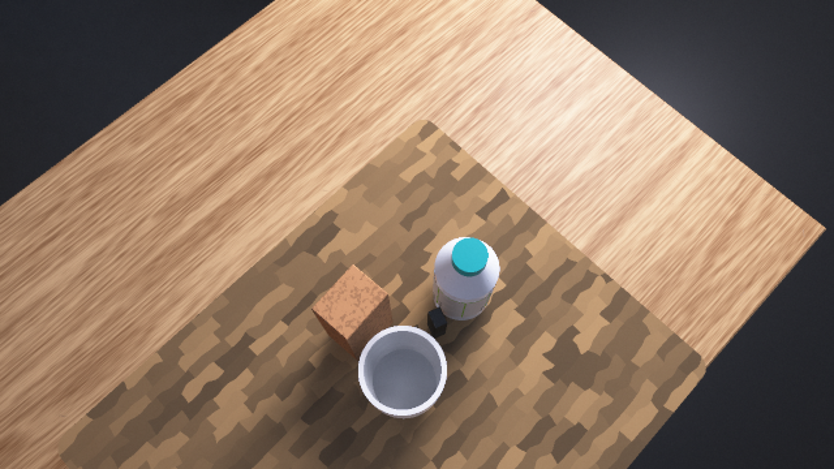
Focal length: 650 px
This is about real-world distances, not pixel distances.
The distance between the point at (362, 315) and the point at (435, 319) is 3.4 inches.
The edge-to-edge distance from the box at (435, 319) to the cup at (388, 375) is 0.5 inches.
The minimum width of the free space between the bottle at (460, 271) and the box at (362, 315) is 1.8 inches.
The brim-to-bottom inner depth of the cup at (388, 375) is 2.8 inches.
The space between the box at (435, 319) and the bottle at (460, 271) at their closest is 0.3 inches.
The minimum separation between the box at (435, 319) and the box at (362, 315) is 1.3 inches.
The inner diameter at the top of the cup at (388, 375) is 2.6 inches.
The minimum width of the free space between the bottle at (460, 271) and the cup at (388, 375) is 1.5 inches.
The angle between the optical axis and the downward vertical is 20 deg.
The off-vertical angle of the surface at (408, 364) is 90 deg.
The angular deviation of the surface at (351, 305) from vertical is 90 deg.
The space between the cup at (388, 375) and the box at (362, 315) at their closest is 0.3 inches.
